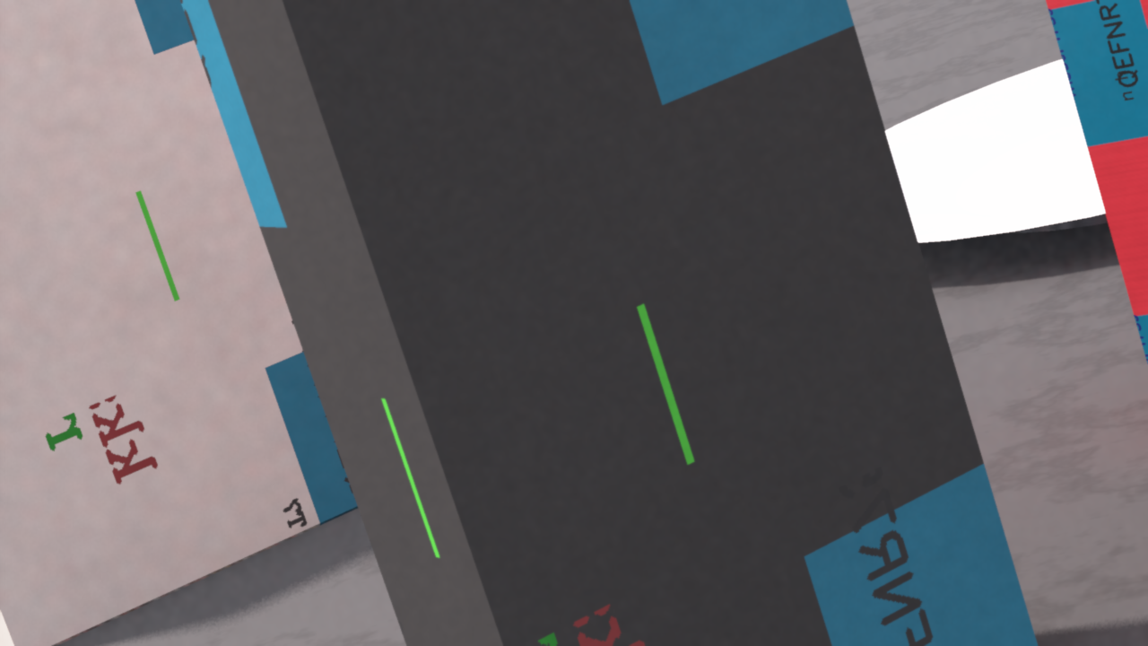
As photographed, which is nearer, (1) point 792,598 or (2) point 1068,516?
(1) point 792,598

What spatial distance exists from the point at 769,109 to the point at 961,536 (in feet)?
0.272

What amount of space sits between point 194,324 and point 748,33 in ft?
0.985

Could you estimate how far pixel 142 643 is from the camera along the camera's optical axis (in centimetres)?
68.5

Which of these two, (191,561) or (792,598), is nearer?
(792,598)

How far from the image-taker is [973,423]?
64.5 centimetres

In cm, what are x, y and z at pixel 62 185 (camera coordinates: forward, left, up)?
(70.0, 13.0, 3.5)

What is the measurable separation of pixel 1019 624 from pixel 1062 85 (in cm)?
48.0

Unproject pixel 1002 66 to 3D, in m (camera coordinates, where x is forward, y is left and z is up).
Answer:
(1.069, -0.166, 0.099)

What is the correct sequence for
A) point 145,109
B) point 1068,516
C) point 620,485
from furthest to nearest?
point 145,109 → point 1068,516 → point 620,485

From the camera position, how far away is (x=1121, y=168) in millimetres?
556

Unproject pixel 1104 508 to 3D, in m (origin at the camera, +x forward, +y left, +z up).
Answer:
(0.562, -0.108, -0.038)

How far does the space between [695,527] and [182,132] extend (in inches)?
11.89

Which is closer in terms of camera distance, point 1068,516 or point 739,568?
point 739,568

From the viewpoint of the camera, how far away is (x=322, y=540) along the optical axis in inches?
28.51

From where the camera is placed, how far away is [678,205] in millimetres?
446

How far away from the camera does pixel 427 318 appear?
42.5 cm

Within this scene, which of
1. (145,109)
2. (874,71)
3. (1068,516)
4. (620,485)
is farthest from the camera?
(874,71)

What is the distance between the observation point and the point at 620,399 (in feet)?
1.451

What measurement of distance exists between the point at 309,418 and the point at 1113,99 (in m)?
0.265

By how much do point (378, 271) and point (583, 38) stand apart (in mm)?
51

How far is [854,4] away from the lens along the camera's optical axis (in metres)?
1.355

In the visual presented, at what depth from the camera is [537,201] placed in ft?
1.422
